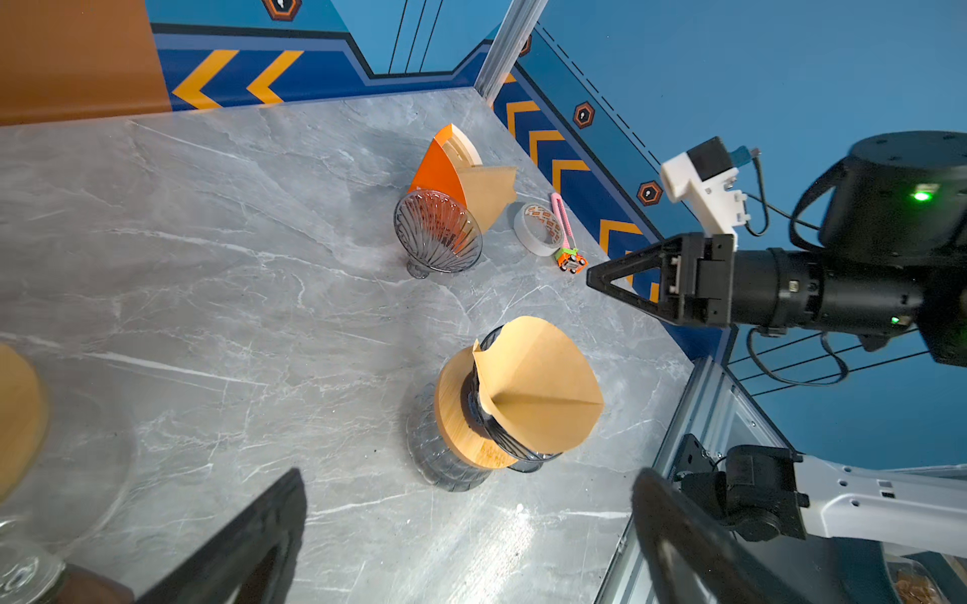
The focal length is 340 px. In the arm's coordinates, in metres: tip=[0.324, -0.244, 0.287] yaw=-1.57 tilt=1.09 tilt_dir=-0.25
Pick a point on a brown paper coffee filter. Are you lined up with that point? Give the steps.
Brown paper coffee filter: at (542, 397)
Where the gripper would land if lowered vertically: (333, 517)
Offset right in the picture ≈ 0.131 m
Offset up in the picture ≈ 0.077 m
Picture right, in the arm's axes = (cos(yaw), sin(yaw)) = (cos(-1.57), sin(-1.57)) = (0.001, -1.000)
Picture up, in the arm's axes = (-sin(yaw), cos(yaw)) = (1.000, 0.001)
Move = offset right × picture right + offset up × picture up = 0.131 × (0.001, -1.000) + 0.077 × (1.000, 0.001) = (0.077, -0.131) m
New position = tip + move = (0.324, -0.244) + (0.077, -0.131) = (0.401, -0.375) m
Length of the move = √(0.077² + (-0.131)²) = 0.152 m
Lined up (within 0.02 m)? 0.152 ≥ 0.02, so no
